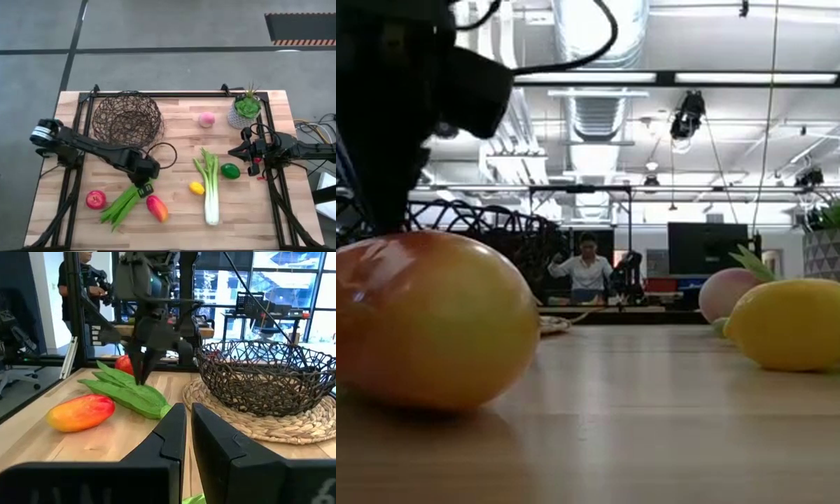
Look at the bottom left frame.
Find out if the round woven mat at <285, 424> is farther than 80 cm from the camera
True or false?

false

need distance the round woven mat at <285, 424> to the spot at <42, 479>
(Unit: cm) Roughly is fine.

Looks like 48 cm.

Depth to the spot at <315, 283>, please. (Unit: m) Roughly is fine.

3.79 m from the camera.

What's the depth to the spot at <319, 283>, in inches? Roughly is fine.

It's roughly 149 in from the lens.

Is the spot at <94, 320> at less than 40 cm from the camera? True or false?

false

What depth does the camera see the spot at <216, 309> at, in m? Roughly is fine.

4.00 m or so.

